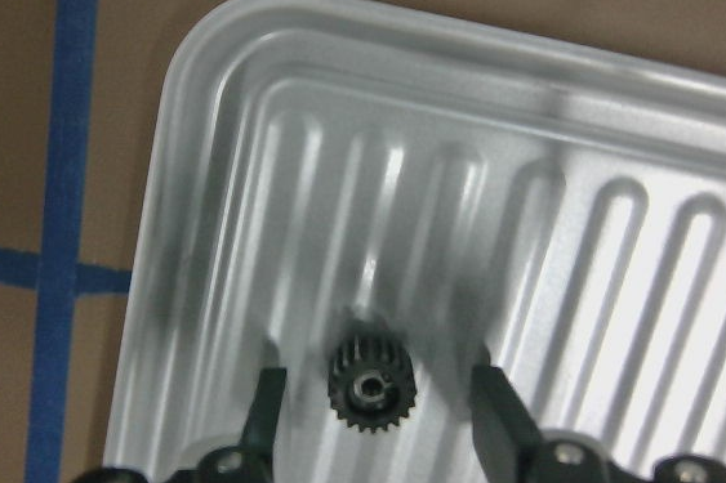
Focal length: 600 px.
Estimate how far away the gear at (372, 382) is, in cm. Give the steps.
True span ≈ 2.3 cm
Edges: (372, 334), (372, 432)
Span in pixels = 432 - 334 = 98 px
Depth = focal length · true span / span in pixels = 600 · 2.3 / 98 = 14.1 cm
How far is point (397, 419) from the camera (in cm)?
14.4
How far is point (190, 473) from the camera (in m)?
0.112
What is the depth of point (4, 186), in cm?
15.2
